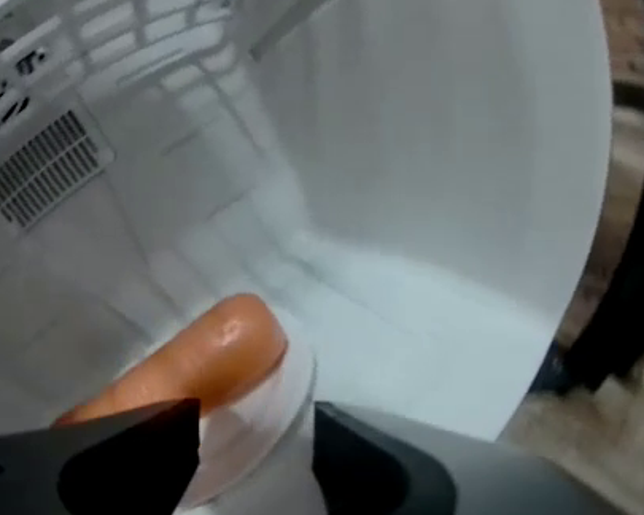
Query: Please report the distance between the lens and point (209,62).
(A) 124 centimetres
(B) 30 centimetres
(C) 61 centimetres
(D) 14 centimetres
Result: (D)
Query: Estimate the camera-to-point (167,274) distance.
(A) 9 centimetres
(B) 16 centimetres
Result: (B)
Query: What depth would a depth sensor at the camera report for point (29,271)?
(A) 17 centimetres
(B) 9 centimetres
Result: (B)
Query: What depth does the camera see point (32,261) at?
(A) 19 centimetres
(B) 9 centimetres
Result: (B)
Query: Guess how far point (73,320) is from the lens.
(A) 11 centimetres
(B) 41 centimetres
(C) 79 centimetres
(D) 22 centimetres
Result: (A)
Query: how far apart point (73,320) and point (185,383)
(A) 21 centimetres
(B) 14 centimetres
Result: (B)
